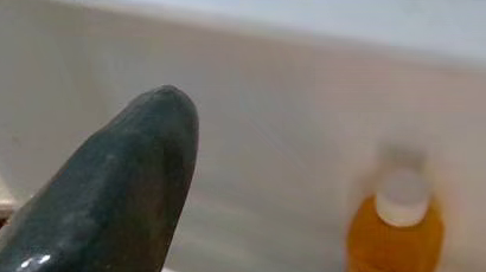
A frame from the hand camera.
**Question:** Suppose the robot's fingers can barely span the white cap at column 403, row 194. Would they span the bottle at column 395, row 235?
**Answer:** no

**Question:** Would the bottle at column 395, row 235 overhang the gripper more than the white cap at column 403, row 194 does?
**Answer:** yes

